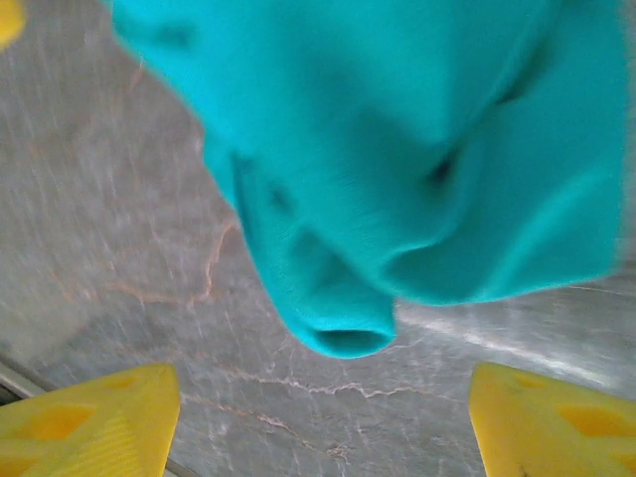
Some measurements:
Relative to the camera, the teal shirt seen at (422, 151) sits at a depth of 9.1 centimeters.
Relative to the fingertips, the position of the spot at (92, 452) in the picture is lower.
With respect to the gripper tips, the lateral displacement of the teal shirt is 2.3 centimeters right.
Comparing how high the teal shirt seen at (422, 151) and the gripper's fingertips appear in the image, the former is higher.
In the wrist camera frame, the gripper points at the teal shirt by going up.
